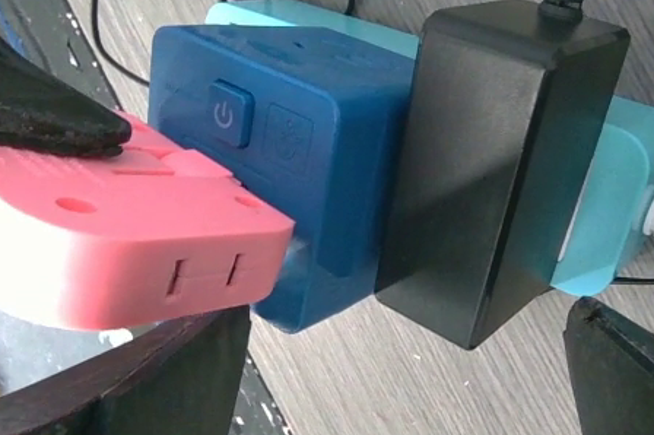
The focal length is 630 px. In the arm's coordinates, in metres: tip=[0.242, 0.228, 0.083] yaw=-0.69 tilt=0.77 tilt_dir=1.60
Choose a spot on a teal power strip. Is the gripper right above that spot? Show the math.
Teal power strip: at (624, 152)
Going straight down, the gripper lands at: (404, 307)
Offset right in the picture ~ 0.037 m
Offset up in the picture ~ 0.035 m
Picture right, in the arm's axes = (cos(yaw), sin(yaw)) = (cos(-0.69), sin(-0.69)) = (0.771, -0.637)
Picture up, in the arm's axes = (-sin(yaw), cos(yaw)) = (0.637, 0.771)
Move = offset right * picture right + offset up * picture up = 0.037 * (0.771, -0.637) + 0.035 * (0.637, 0.771) = (0.051, 0.003) m
Goal = tip + move = (0.242, 0.228) + (0.051, 0.003) = (0.293, 0.231) m
Length of the move = sqrt(0.051**2 + 0.003**2) = 0.051 m
Lined up (within 0.02 m)? 0.051 >= 0.02, so no
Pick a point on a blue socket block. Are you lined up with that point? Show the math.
Blue socket block: at (275, 180)
Going straight down, the gripper lands at: (404, 307)
Offset right in the picture ~ -0.023 m
Offset up in the picture ~ 0.032 m
Picture right, in the arm's axes = (cos(yaw), sin(yaw)) = (cos(-0.69), sin(-0.69)) = (0.771, -0.637)
Picture up, in the arm's axes = (-sin(yaw), cos(yaw)) = (0.637, 0.771)
Move = offset right * picture right + offset up * picture up = -0.023 * (0.771, -0.637) + 0.032 * (0.637, 0.771) = (0.003, 0.039) m
Goal = tip + move = (0.242, 0.228) + (0.003, 0.039) = (0.245, 0.267) m
Length of the move = sqrt(0.003**2 + 0.039**2) = 0.039 m
Lined up (within 0.02 m)? 0.039 >= 0.02, so no
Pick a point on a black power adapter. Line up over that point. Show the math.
Black power adapter: at (498, 152)
Going straight down, the gripper lands at: (404, 307)
Offset right in the picture ~ 0.023 m
Offset up in the picture ~ 0.040 m
Picture right, in the arm's axes = (cos(yaw), sin(yaw)) = (cos(-0.69), sin(-0.69)) = (0.771, -0.637)
Picture up, in the arm's axes = (-sin(yaw), cos(yaw)) = (0.637, 0.771)
Move = offset right * picture right + offset up * picture up = 0.023 * (0.771, -0.637) + 0.040 * (0.637, 0.771) = (0.043, 0.016) m
Goal = tip + move = (0.242, 0.228) + (0.043, 0.016) = (0.285, 0.244) m
Length of the move = sqrt(0.043**2 + 0.016**2) = 0.046 m
Lined up to begin with (within 0.02 m)? 0.046 >= 0.02, so no
